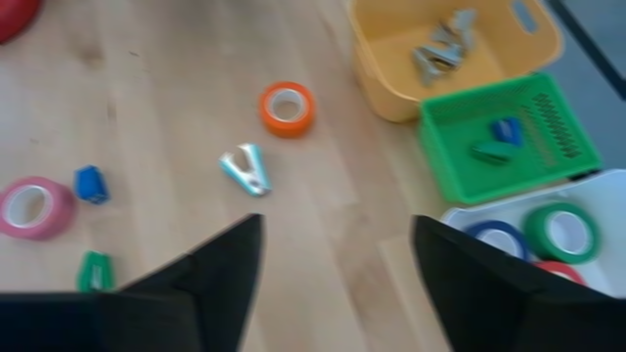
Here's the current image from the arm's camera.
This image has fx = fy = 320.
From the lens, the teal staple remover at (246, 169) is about 14.1 in away.
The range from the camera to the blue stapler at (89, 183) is 12.9 in.
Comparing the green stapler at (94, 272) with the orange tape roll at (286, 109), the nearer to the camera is the green stapler.
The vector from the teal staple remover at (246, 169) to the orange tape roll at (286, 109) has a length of 3.4 in.
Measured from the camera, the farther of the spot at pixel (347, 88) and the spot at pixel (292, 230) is the spot at pixel (347, 88).
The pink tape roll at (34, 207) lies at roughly 12.8 in from the camera.
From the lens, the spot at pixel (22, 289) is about 12.3 in away.
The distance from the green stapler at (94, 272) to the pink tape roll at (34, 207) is 3.9 in.
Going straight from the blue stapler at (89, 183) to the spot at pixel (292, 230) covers 8.6 in.
